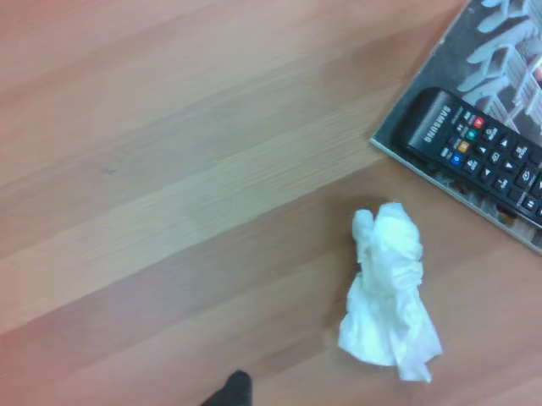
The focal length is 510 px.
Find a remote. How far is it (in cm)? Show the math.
Position in the image: (449, 134)
Endpoints: (465, 183), (500, 122)
Span in pixels = sqrt((500 - 465)**2 + (183 - 122)**2) = 70 px
Physical span ~ 4.3 cm
Distance = focal length * physical span / span in pixels = 510 * 4.3 / 70 = 31.3 cm
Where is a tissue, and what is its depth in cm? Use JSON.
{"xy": [386, 330], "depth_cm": 30.6}
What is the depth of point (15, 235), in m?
0.330
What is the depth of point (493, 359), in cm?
34.1
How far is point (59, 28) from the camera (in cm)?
33.4
